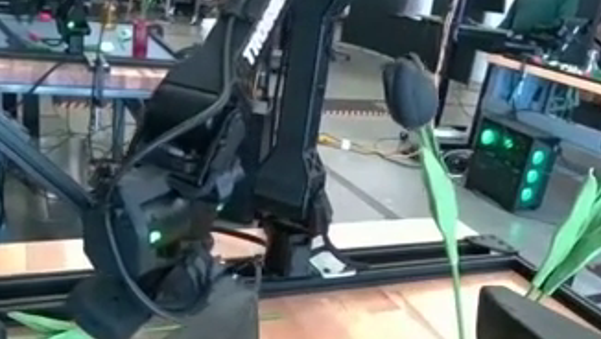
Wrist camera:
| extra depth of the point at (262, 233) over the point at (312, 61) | 18 cm. |
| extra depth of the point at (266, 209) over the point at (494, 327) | 60 cm. |
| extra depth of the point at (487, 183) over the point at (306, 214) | 294 cm. |
